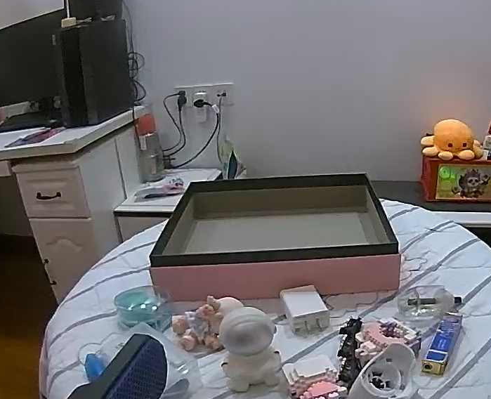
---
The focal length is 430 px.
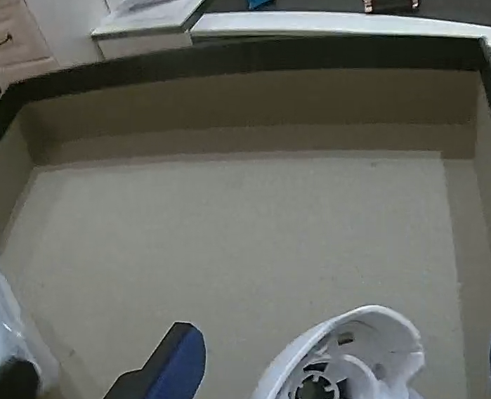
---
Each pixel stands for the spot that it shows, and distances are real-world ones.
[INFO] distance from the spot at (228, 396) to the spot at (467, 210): 131 mm.
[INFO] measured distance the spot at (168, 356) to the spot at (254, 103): 152 mm.
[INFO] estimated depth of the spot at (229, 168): 225 mm.
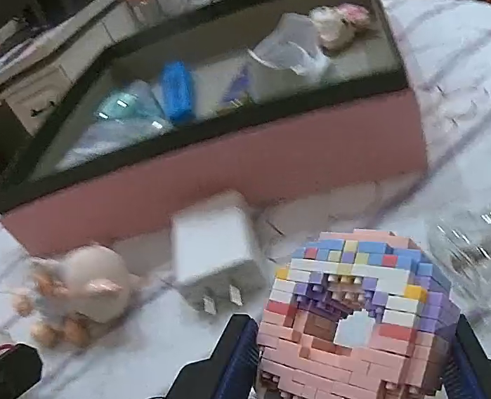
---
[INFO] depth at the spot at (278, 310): 111 mm.
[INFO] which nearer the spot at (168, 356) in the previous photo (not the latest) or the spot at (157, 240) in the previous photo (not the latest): The spot at (168, 356) in the previous photo (not the latest).
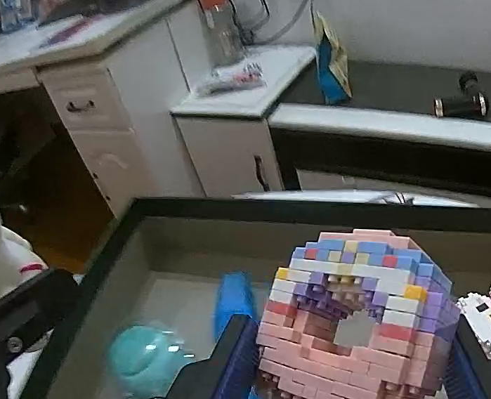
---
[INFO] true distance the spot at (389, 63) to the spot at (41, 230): 1510 mm.
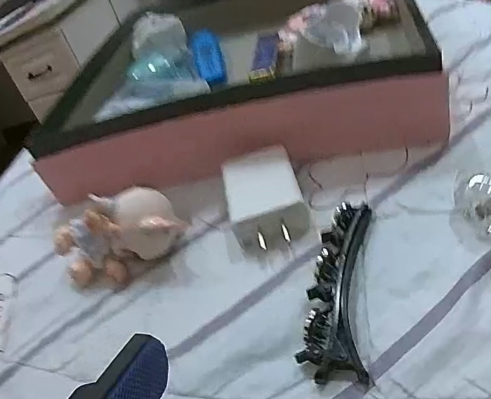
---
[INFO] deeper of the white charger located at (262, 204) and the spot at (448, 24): The spot at (448, 24).
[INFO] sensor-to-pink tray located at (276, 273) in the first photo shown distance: 466 mm.
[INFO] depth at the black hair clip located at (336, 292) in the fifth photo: 179 mm.
